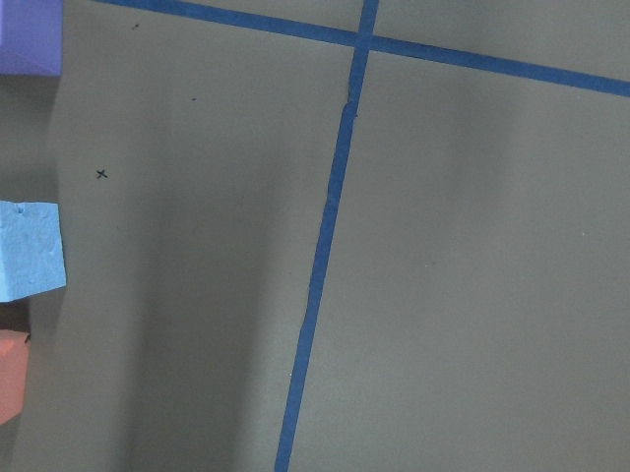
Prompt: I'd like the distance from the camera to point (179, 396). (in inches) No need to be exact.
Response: Point (179, 396) sits about 13 inches away.

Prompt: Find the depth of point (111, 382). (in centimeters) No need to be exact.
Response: It's roughly 33 centimeters from the lens.

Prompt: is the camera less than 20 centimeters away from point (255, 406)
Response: no

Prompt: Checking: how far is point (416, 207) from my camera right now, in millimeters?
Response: 322 millimeters, roughly.

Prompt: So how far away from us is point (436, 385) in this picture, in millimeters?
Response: Roughly 329 millimeters.

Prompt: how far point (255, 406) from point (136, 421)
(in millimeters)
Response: That's roughly 89 millimeters.

